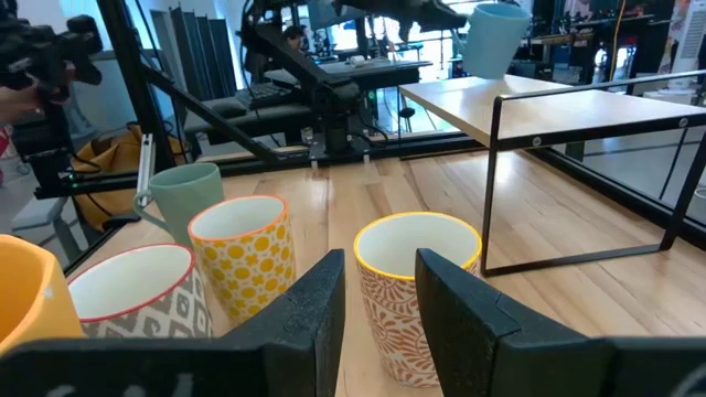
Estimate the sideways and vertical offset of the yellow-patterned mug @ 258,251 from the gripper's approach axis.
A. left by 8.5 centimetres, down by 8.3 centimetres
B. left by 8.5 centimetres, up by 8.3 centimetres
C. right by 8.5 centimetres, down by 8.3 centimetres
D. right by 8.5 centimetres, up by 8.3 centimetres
A
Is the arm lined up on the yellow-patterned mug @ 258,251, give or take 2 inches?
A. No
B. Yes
A
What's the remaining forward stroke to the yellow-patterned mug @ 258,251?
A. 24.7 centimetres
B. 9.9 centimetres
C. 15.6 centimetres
C
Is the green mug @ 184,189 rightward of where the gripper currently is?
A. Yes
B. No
B
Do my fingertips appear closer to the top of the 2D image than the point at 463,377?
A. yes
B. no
A
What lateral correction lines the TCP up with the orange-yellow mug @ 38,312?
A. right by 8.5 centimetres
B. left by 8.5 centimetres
B
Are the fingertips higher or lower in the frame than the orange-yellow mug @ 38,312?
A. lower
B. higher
B
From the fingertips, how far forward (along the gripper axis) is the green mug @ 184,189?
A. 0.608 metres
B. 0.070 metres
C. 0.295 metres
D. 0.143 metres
C
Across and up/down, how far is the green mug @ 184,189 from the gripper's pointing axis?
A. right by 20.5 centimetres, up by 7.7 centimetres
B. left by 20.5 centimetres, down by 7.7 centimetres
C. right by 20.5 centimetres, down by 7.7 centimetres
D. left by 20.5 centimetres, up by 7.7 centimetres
B
